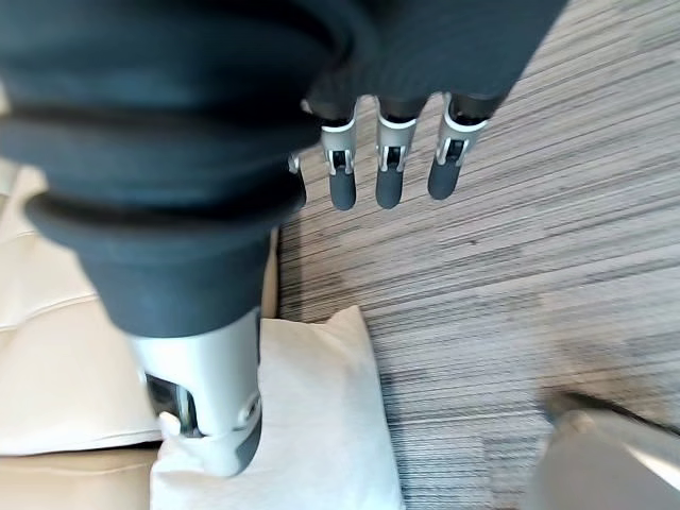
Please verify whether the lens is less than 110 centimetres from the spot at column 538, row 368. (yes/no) yes
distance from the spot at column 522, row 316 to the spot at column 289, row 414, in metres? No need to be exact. 0.41 metres
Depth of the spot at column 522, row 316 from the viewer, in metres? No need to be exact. 0.57 metres
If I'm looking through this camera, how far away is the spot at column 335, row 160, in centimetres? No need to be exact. 15 centimetres
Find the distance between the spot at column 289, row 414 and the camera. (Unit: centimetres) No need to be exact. 44 centimetres
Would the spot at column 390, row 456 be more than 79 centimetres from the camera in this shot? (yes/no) no
